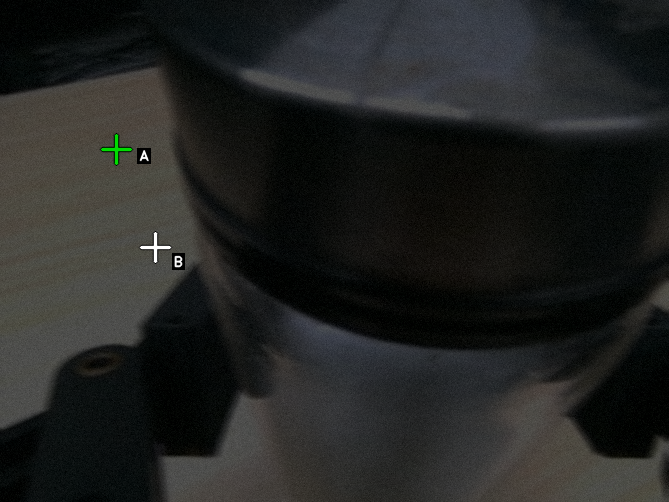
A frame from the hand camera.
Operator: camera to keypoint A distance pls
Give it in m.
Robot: 0.370 m
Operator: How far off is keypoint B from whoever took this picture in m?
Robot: 0.292 m
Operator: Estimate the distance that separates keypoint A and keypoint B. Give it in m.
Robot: 0.128 m
